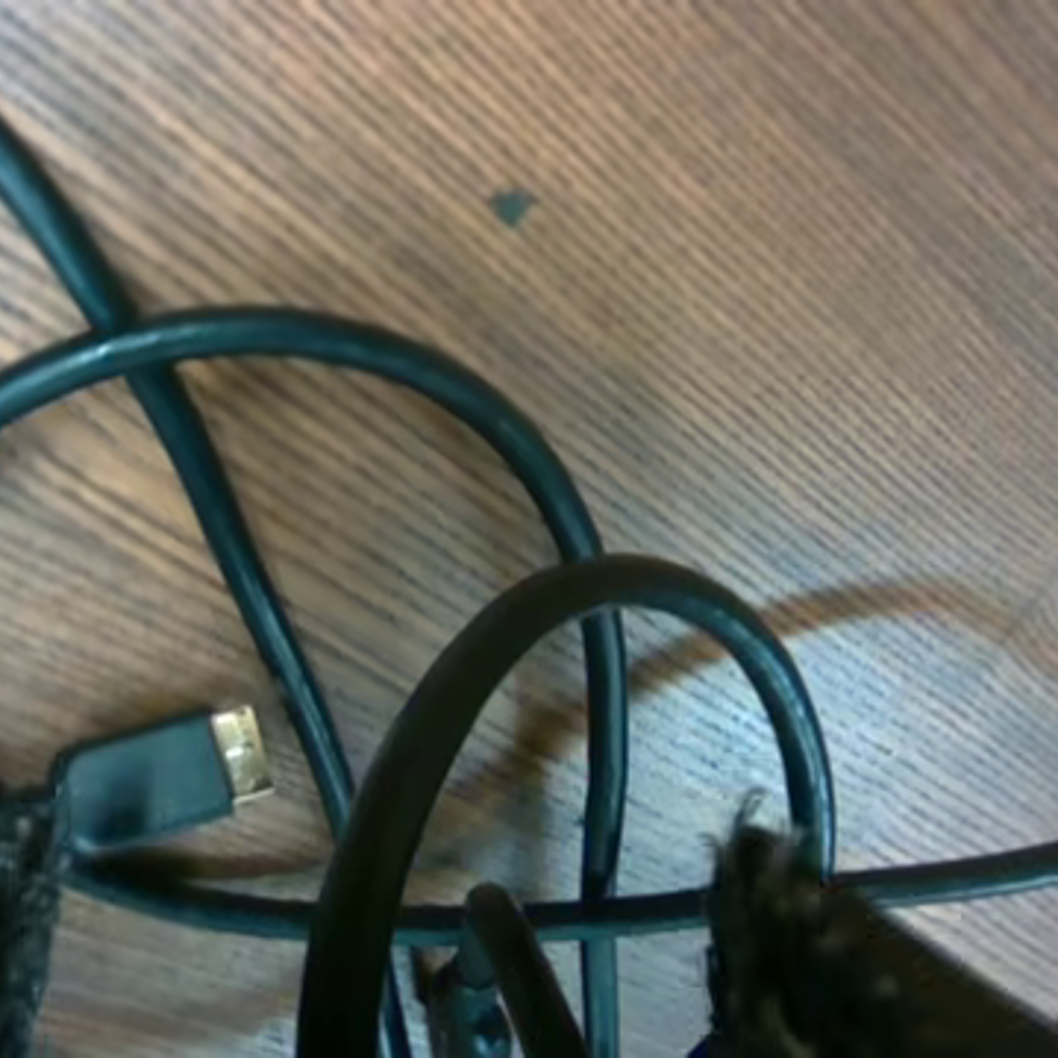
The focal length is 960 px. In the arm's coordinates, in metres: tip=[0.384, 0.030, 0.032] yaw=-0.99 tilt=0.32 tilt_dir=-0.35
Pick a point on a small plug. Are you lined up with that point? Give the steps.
Small plug: at (168, 786)
Spot straight below the gripper: (316, 694)
Gap right in the picture: about -0.021 m
Gap up in the picture: about -0.009 m
Picture right, in the arm's axes = (cos(yaw), sin(yaw)) = (cos(-0.99), sin(-0.99)) = (0.549, -0.836)
Picture up, in the arm's axes = (-sin(yaw), cos(yaw)) = (0.836, 0.549)
Move = gap right * picture right + gap up * picture up = -0.021 * (0.549, -0.836) + (-0.009) * (0.836, 0.549) = (-0.019, 0.013) m
New position = tip + move = (0.384, 0.030) + (-0.019, 0.013) = (0.365, 0.043) m
Distance to move = sqrt((-0.019)^2 + 0.013^2) = 0.023 m
Lined up (within 0.02 m)? 0.023 >= 0.02, so no
